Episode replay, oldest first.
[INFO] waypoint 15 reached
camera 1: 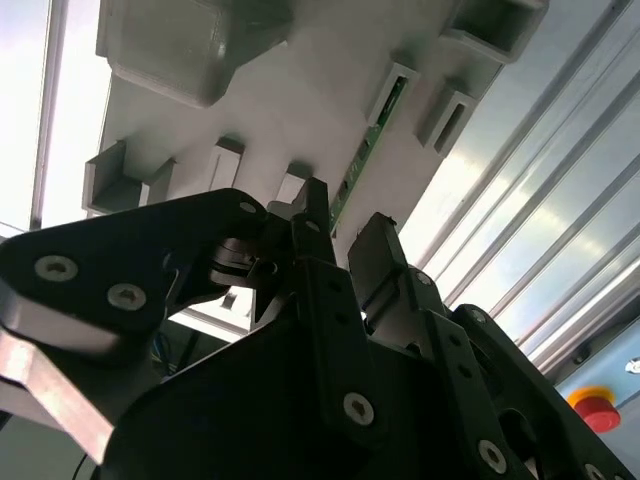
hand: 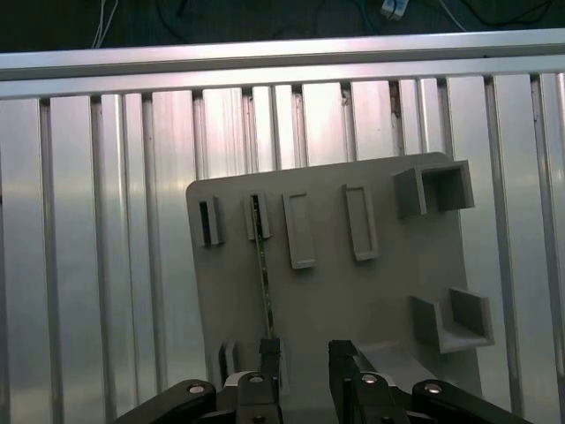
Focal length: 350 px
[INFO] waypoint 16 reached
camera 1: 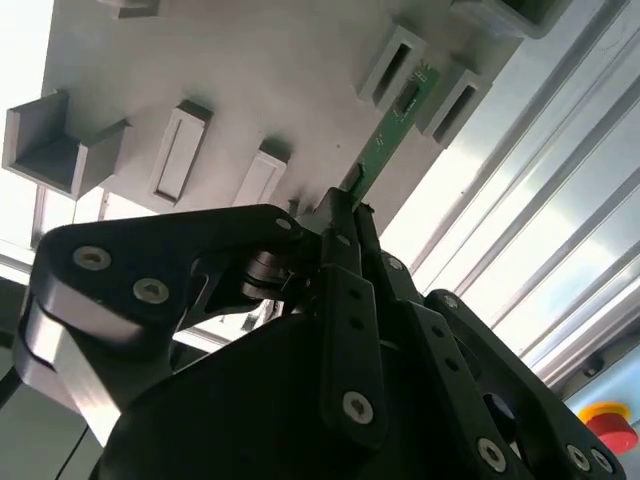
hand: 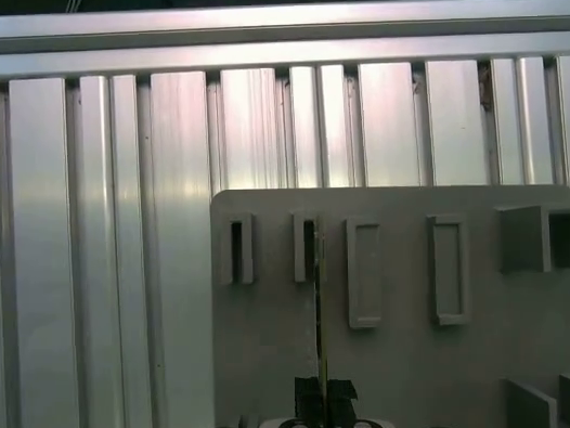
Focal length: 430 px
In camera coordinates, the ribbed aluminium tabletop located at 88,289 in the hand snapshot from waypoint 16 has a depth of 0.239m.
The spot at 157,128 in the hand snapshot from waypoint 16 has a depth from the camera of 0.247m.
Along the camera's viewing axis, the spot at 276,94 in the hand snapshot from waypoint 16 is 0.254m out.
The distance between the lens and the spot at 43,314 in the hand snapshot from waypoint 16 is 0.237m.
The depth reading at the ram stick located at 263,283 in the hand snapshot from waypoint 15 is 0.260m.
